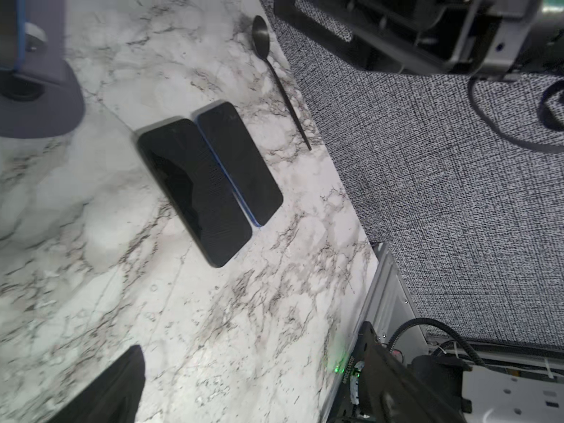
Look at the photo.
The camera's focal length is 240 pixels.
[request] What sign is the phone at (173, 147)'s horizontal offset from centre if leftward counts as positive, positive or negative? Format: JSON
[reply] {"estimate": "positive"}
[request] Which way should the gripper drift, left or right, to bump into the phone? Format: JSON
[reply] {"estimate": "left"}
